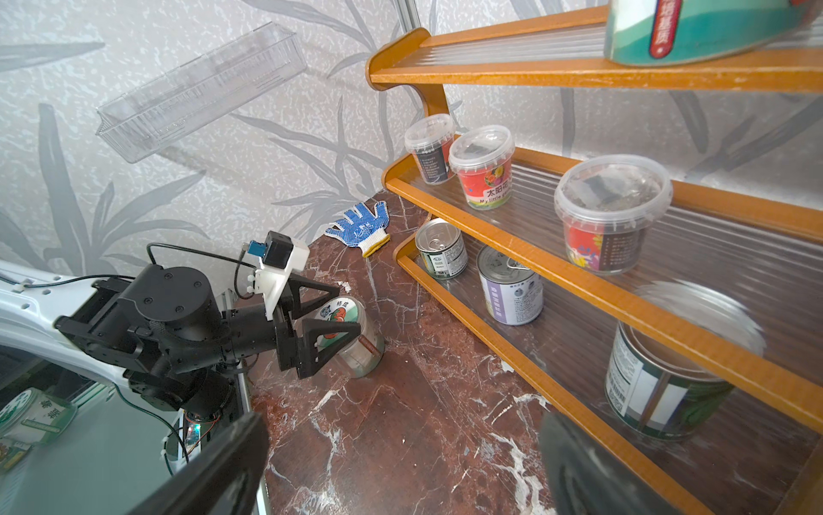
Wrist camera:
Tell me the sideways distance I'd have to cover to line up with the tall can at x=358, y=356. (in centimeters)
left: 6.5 cm
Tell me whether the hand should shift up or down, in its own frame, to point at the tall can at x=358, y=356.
down
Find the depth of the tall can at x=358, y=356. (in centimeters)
about 40.9 cm
